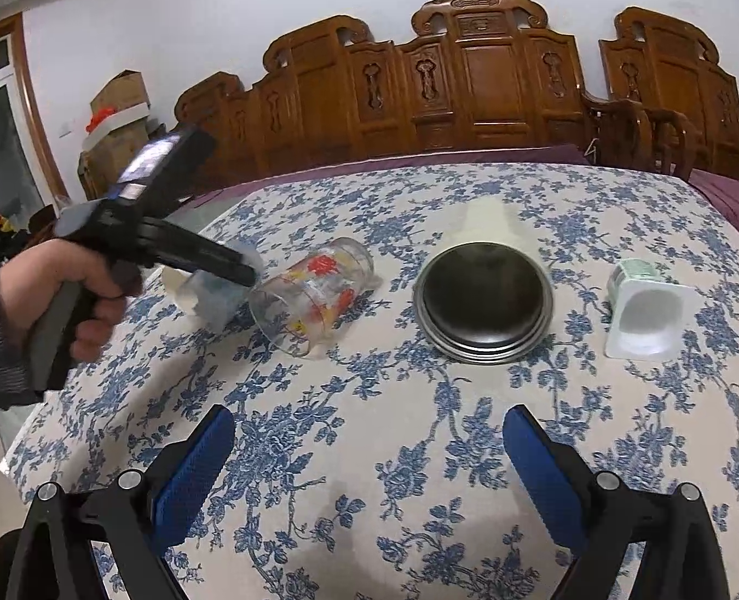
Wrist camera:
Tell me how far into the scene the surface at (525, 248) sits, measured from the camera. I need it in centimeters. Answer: Approx. 18.2 cm
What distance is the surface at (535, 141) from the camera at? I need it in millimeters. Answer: Approx. 1029 mm
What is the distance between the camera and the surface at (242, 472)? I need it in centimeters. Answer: Approx. 19.1 cm
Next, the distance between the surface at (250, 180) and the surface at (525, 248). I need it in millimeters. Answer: Approx. 1633 mm
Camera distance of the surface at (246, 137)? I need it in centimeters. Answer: Approx. 145.7 cm
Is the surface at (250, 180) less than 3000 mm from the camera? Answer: Yes
